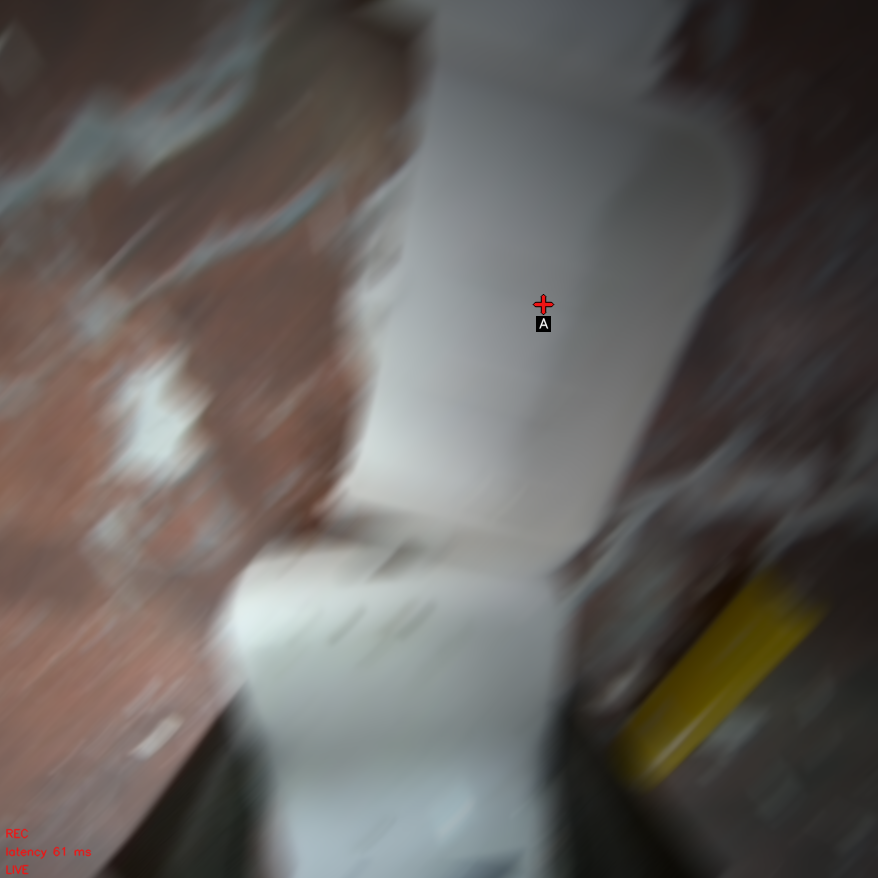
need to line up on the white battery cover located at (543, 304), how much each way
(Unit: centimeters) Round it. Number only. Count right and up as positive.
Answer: +2, +7
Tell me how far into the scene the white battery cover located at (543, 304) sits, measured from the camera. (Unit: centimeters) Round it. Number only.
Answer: 7
